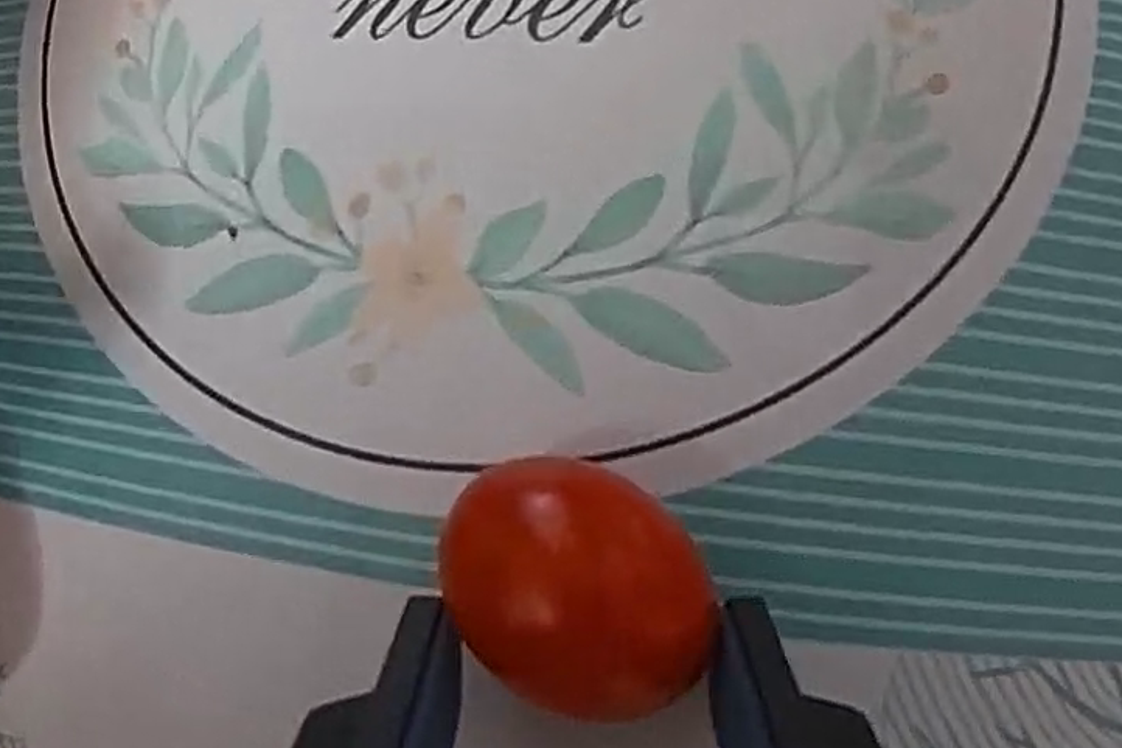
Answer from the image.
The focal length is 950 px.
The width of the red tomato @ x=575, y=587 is 0.036 metres.
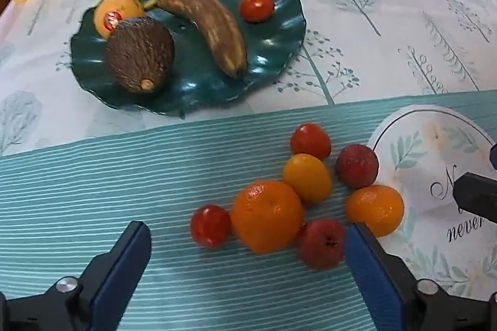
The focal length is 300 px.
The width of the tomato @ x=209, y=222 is 0.025 metres.
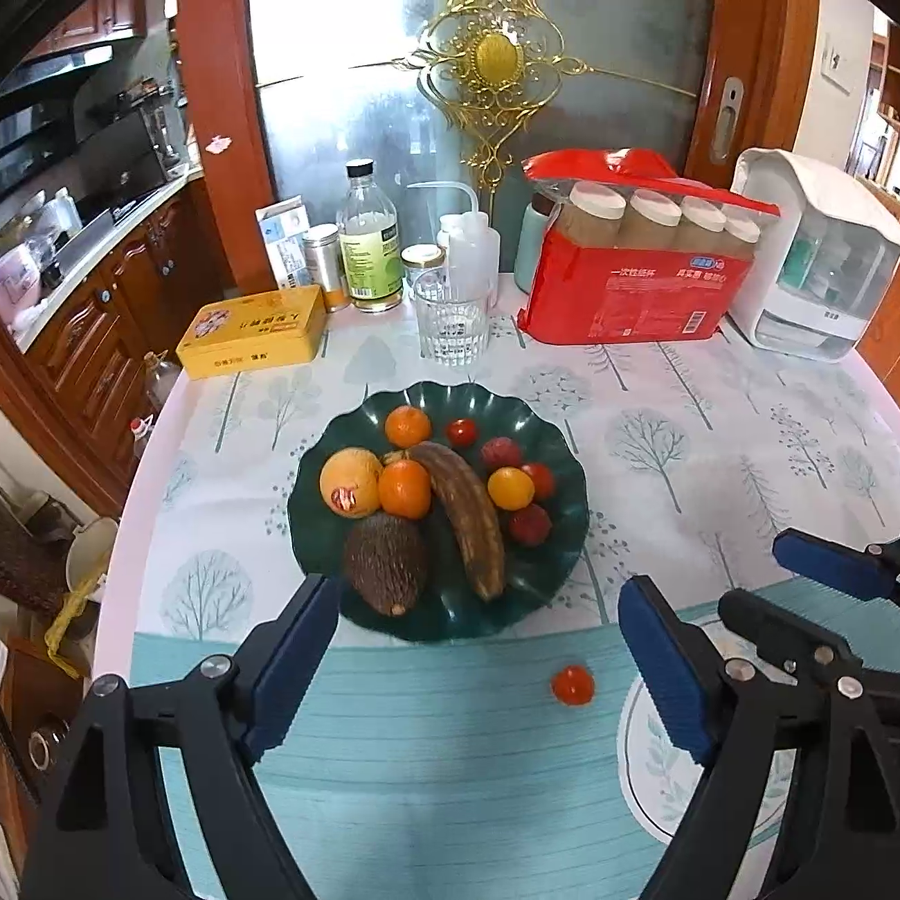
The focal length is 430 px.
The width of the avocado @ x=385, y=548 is 0.057 metres.
